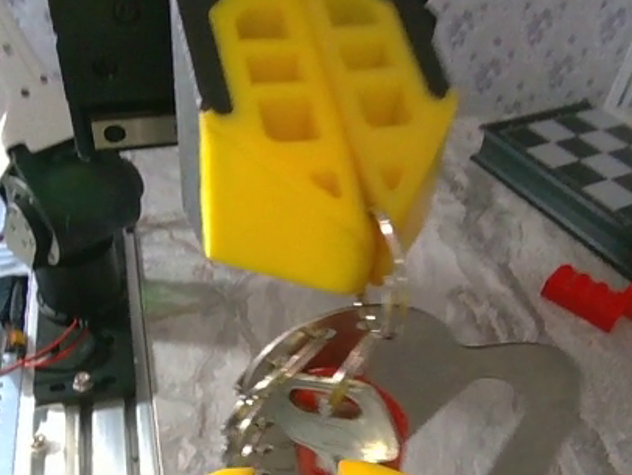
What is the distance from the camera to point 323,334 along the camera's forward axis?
0.362ft

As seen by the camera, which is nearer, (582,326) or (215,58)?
(215,58)

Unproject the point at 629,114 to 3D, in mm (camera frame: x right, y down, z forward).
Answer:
(435, -170, 865)

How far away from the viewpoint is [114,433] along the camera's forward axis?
402mm

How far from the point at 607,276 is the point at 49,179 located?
0.491 metres

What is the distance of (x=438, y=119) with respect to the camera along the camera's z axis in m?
0.117

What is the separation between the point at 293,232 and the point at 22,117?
341 millimetres

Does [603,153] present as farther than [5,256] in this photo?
Yes

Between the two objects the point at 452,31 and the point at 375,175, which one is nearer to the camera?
the point at 375,175

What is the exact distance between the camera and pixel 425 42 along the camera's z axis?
0.126 metres

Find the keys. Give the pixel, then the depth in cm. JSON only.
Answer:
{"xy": [337, 413], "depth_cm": 11.4}

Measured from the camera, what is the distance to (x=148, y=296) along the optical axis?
50.3 centimetres

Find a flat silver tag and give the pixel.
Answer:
(523, 390)

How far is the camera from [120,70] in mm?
151

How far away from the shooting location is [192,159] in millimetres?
125

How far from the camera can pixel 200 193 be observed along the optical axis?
12.0 centimetres

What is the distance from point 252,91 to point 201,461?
0.336m

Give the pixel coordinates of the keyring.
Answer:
(354, 355)

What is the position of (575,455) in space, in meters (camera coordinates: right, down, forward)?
(0.180, 0.152, 0.421)
